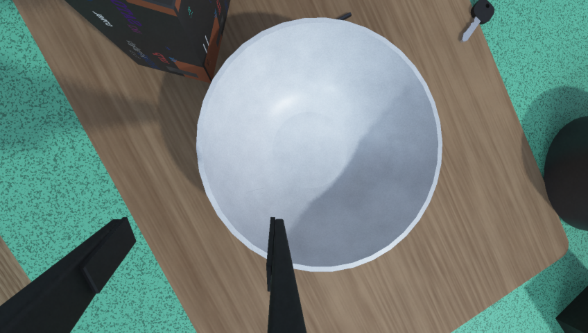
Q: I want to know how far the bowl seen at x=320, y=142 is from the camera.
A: 20.2 cm
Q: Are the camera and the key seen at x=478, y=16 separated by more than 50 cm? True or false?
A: False
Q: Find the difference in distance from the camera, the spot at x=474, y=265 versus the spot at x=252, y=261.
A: 3.2 cm
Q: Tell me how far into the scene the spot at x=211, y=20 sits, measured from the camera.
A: 15.5 cm
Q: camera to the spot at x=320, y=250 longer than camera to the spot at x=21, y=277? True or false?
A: False
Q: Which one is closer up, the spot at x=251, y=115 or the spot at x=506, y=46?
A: The spot at x=251, y=115
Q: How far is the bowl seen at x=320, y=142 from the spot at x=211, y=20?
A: 11.2 cm
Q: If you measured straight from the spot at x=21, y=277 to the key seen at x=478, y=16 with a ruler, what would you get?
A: 138.0 cm
